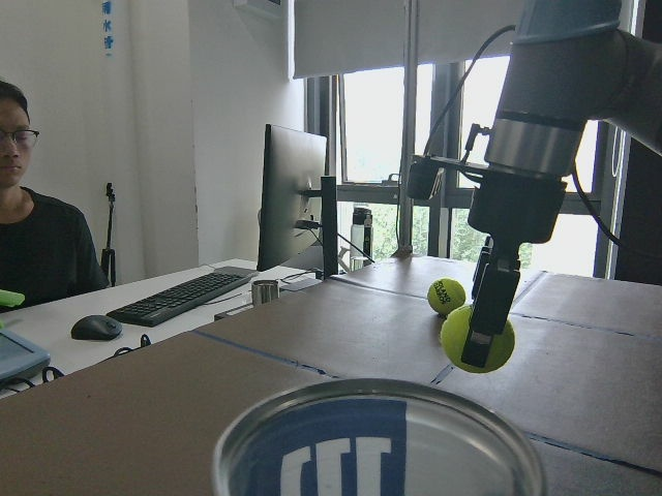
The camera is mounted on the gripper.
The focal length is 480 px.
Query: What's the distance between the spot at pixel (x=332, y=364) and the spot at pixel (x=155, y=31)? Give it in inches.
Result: About 88.7 inches.
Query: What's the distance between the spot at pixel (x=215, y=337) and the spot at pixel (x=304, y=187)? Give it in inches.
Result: About 24.0 inches.
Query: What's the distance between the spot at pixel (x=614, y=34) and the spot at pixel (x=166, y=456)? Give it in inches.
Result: About 20.1 inches.
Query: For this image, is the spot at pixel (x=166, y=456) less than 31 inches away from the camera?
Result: Yes.
